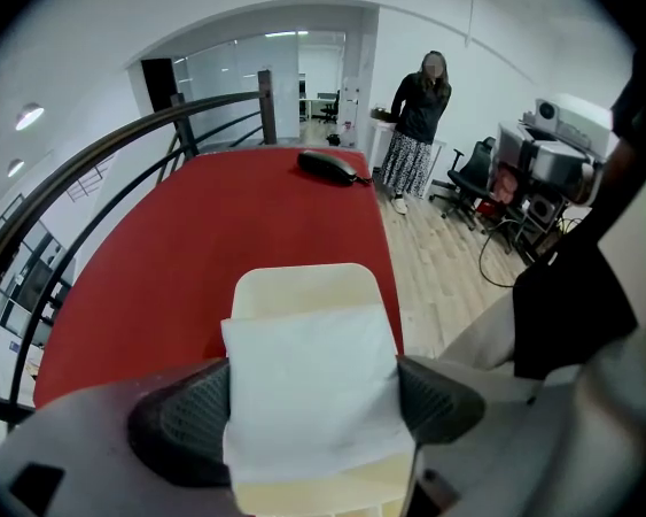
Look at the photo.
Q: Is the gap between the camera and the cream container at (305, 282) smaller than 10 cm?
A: Nope.
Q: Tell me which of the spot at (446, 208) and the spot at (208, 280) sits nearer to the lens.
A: The spot at (208, 280).
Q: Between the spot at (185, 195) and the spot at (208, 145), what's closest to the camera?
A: The spot at (185, 195).
